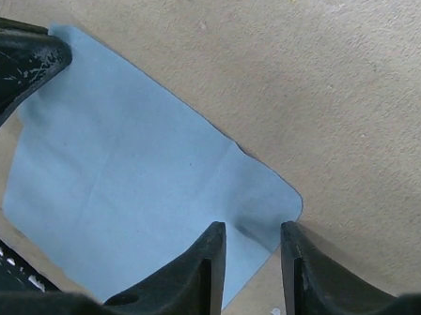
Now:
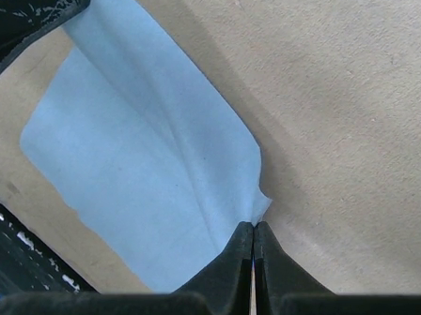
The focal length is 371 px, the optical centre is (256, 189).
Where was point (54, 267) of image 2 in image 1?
hidden
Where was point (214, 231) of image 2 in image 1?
hidden
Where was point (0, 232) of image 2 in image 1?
[13, 276]
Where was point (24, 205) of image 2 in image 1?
[32, 249]
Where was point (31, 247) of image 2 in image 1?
[42, 290]
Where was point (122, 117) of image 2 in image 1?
[107, 156]
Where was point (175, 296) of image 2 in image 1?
on the gripper
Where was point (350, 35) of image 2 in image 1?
[325, 46]
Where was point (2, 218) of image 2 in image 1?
[13, 263]
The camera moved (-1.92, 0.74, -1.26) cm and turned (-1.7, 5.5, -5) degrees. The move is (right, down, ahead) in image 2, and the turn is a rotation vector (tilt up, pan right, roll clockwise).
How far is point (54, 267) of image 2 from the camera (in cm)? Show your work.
Match in image 1: hidden, so can't triangulate
Depth by eye ≈ 23.0 cm
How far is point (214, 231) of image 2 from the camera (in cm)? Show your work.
Match in image 1: hidden, so can't triangulate
Depth by eye ≈ 16.6 cm
